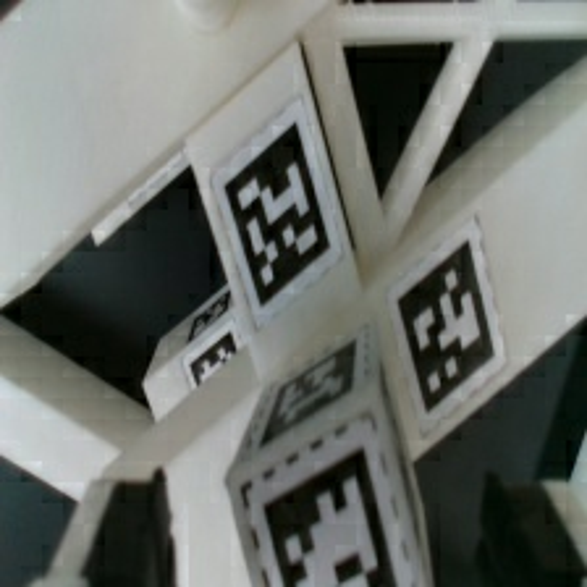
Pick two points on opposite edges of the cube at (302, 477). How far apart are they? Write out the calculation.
Physical size ≈ 3.2 cm
Opposite edges: (232, 494), (400, 454)
Size in pixels = sqrt((400 - 232)^2 + (494 - 454)^2) = 173 px
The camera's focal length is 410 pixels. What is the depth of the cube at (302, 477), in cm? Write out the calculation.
Depth = focal length * physical size / size in pixels = 410 * 3.2 / 173 = 7.6 cm
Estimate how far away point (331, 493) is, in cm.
7.8
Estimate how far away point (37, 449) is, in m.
0.186
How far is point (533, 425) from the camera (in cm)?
22.4
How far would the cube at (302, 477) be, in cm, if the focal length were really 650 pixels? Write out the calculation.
Depth = focal length * physical size / size in pixels = 650 * 3.2 / 173 = 12.0 cm
